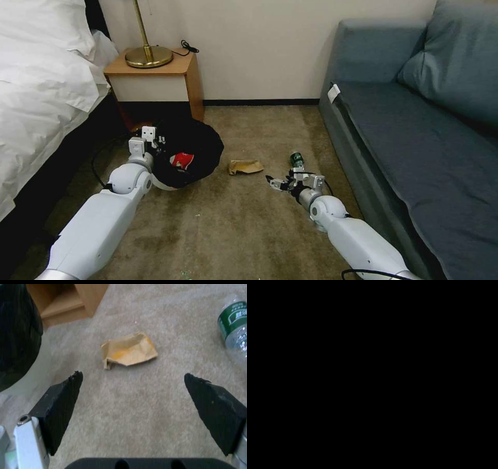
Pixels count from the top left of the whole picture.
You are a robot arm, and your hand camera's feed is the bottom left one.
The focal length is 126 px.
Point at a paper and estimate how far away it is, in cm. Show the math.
Pixel: (128, 351)
Endpoints: (102, 357), (153, 343)
Size in the image = √((153 − 102)² + (357 − 343)²) = 53 px
True size ≈ 16.2 cm
Distance = focal length × true size ÷ size in the image = 126 × 16.2 ÷ 53 = 38.5 cm
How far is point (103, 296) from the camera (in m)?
0.75
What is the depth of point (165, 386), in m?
0.33
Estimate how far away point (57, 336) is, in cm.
71.6
